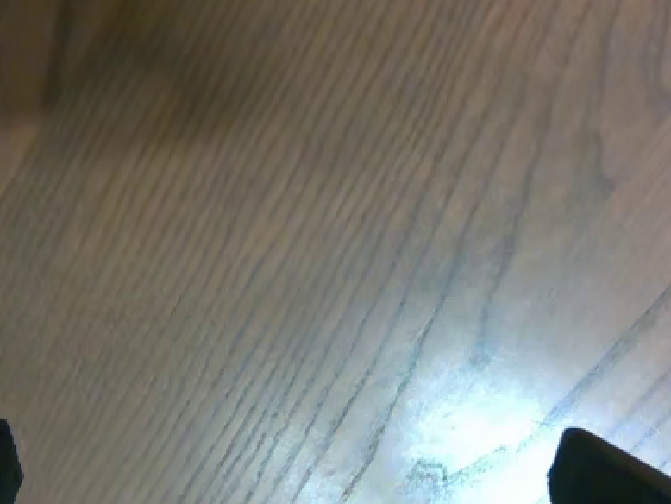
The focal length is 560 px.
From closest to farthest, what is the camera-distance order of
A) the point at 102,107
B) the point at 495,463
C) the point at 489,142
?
the point at 102,107, the point at 489,142, the point at 495,463

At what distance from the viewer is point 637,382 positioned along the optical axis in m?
0.224

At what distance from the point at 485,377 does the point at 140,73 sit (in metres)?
0.163

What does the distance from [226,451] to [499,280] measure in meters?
0.118

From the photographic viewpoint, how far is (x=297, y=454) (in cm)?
20.8

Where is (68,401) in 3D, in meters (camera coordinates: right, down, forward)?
(-0.096, 0.054, 0.191)

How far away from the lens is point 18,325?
0.603 ft

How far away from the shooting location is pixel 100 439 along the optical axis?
0.639ft

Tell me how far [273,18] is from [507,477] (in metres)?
0.190

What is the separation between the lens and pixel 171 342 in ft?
0.635

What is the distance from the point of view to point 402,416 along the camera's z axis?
0.694 ft

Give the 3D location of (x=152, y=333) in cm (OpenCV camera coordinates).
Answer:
(-6.5, 2.9, 19.2)

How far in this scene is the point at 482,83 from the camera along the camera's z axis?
0.197 metres

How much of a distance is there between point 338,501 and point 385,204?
0.375ft

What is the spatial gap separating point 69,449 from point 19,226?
8.3 centimetres

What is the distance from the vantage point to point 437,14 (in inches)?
7.52

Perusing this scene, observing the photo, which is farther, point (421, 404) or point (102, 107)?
point (421, 404)

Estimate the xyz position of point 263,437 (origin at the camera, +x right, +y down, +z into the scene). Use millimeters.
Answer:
(-27, 69, 204)

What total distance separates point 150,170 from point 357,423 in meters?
0.118

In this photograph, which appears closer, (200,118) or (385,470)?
(200,118)

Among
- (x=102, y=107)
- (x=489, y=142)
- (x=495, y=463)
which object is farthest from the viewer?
(x=495, y=463)

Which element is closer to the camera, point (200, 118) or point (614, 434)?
point (200, 118)

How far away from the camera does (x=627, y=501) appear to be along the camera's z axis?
7.9 centimetres
